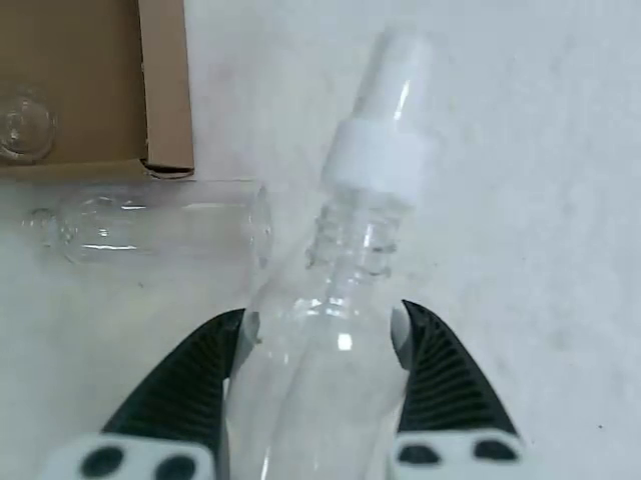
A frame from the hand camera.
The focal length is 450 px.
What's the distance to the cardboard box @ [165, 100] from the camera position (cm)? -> 18.7
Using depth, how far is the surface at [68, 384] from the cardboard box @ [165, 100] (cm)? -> 16.4
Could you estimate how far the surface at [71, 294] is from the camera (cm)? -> 23.5
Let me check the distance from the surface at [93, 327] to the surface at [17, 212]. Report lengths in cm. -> 7.0
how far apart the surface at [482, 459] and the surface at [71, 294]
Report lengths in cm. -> 22.6
